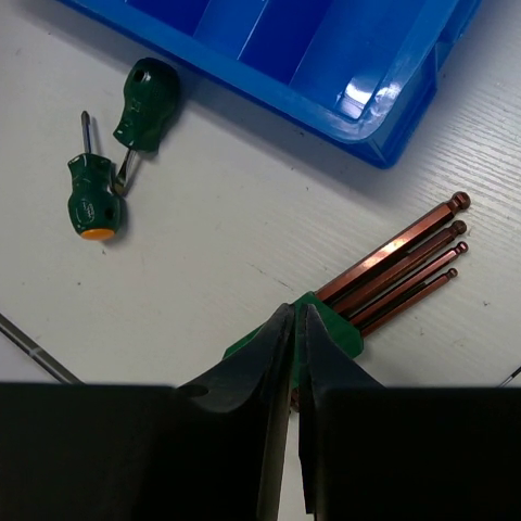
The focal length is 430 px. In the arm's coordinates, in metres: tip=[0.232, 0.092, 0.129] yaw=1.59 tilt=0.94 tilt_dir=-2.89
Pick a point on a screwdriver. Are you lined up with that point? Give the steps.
Screwdriver: pixel (152, 86)
Going straight down, the gripper lands at: (360, 297)
Offset right in the image: about -0.133 m
Offset up in the image: about 0.136 m
Image right, in the arm's axes = (cos(yaw), sin(yaw)) = (cos(1.59), sin(1.59)) = (-0.019, 1.000)
Image up, in the arm's axes = (-sin(yaw), cos(yaw)) = (-1.000, -0.019)
Move = offset right * image right + offset up * image up = -0.133 * (-0.019, 1.000) + 0.136 * (-1.000, -0.019) = (-0.133, -0.136) m
Target = tip + move = (0.232, 0.092) + (-0.133, -0.136) = (0.099, -0.044) m
Length of the move = sqrt((-0.133)^2 + (-0.136)^2) = 0.190 m
Lined up (within 0.02 m)? 0.190 >= 0.02, so no
